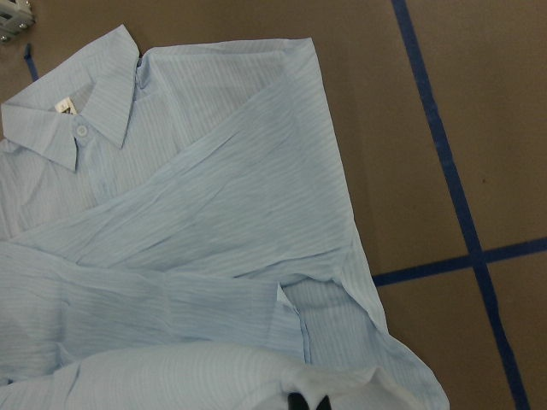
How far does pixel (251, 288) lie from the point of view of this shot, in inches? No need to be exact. 15
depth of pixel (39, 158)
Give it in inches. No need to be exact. 18
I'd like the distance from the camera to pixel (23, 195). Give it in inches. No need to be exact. 19
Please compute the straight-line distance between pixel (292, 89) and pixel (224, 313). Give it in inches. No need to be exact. 9
